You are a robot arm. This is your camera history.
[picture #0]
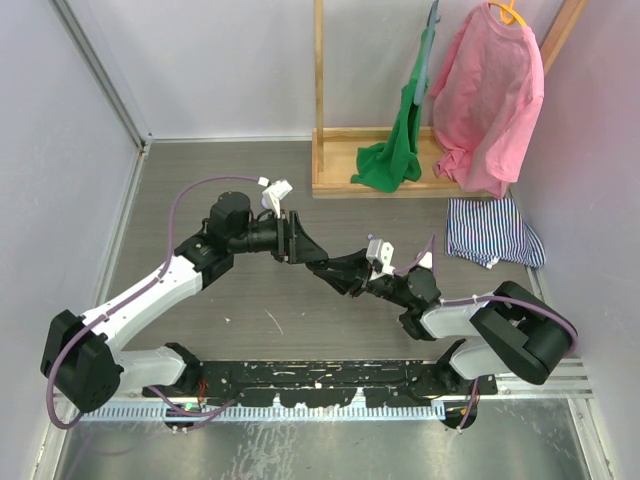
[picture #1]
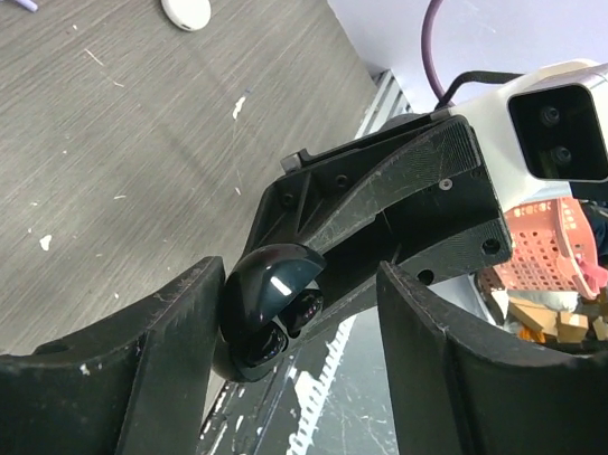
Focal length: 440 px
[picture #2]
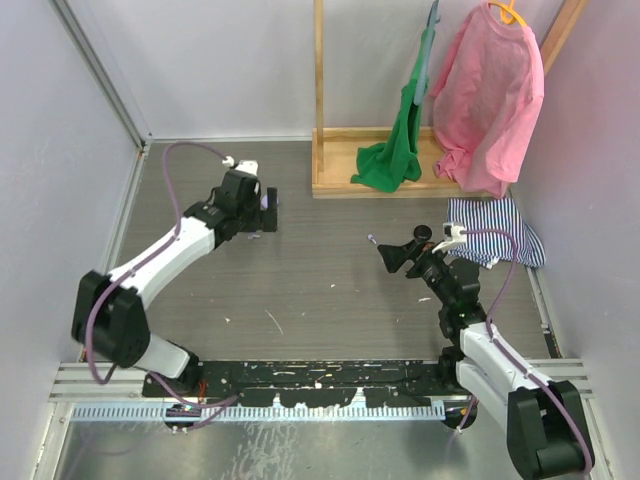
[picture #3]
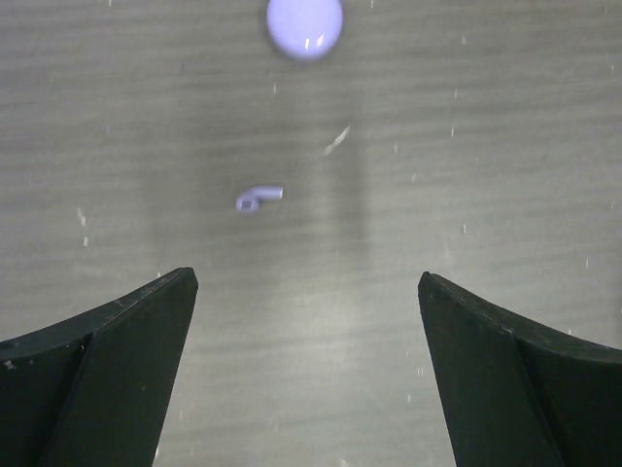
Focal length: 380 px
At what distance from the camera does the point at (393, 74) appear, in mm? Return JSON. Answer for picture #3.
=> {"estimate_mm": 264}
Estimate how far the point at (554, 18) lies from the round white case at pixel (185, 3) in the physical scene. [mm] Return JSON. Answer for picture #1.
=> {"estimate_mm": 505}
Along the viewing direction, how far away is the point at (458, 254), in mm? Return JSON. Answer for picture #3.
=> {"estimate_mm": 282}
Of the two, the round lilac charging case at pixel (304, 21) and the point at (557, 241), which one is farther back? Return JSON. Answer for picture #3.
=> {"estimate": "point at (557, 241)"}
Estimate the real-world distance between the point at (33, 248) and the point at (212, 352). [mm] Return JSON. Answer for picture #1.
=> {"estimate_mm": 229}
